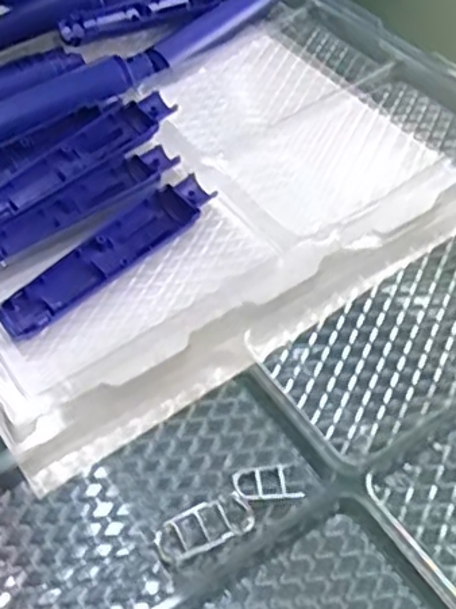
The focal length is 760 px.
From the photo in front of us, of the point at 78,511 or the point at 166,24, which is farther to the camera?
the point at 166,24

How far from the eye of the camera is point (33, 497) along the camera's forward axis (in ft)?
1.332

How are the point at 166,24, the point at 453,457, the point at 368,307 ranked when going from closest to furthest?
the point at 453,457 → the point at 368,307 → the point at 166,24

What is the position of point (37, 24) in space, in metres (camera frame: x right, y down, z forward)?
(-0.165, -0.243, 0.633)

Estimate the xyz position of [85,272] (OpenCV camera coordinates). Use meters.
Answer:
(-0.094, -0.021, 0.494)

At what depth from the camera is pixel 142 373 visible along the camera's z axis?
43.2 cm

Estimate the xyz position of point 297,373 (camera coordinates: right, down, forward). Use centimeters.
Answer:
(4.0, 4.0, 45.8)

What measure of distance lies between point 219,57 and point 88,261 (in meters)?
0.246

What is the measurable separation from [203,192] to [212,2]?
0.238 m

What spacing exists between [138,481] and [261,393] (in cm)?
8.7

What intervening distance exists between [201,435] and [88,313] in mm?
112

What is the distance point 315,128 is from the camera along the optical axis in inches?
23.22

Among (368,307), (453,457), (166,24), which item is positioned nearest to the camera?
(453,457)

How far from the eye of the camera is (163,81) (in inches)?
23.87

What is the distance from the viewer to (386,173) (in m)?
0.560

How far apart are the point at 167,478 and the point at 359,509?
0.101 metres

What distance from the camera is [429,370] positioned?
465mm

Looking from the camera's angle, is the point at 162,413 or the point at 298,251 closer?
the point at 162,413

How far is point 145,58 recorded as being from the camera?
60.1 centimetres

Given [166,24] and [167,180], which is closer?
[167,180]

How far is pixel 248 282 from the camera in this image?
485mm

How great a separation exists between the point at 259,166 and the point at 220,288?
0.124 meters

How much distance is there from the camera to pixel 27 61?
0.615 meters
